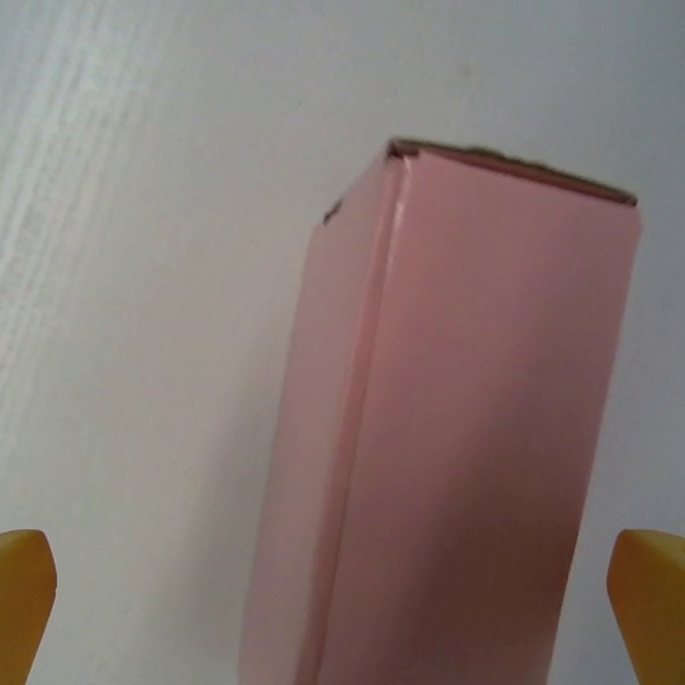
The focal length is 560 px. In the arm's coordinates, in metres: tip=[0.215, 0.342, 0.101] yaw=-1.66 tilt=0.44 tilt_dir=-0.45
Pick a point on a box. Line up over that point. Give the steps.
Box: pixel (441, 555)
Spot straight below the gripper: (338, 553)
Error right in the image ≈ 0.013 m
Error up in the image ≈ 0.005 m
Image right, in the arm's axes = (cos(yaw), sin(yaw)) = (cos(-1.66), sin(-1.66)) = (-0.089, -0.996)
Image up, in the arm's axes = (-sin(yaw), cos(yaw)) = (0.996, -0.089)
Move = error right * image right + error up * image up = 0.013 * (-0.089, -0.996) + 0.005 * (0.996, -0.089) = (0.004, -0.013) m
Target = tip + move = (0.215, 0.342) + (0.004, -0.013) = (0.219, 0.329) m
Distance to move = sqrt(0.004^2 + (-0.013)^2) = 0.014 m
Already lined up (within 0.02 m)? 0.014 < 0.02, so yes
